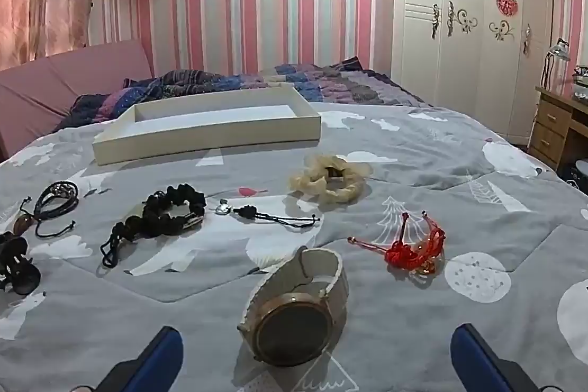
Can you tell me which is farther away, the watch or the cream scrunchie? Format: JSON
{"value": "cream scrunchie"}
How wide is the cream scrunchie, for grasping purposes in mm? Format: JSON
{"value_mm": 63}
What distance is the box at [171, 116] from the camera at in mm? Format: JSON
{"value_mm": 570}
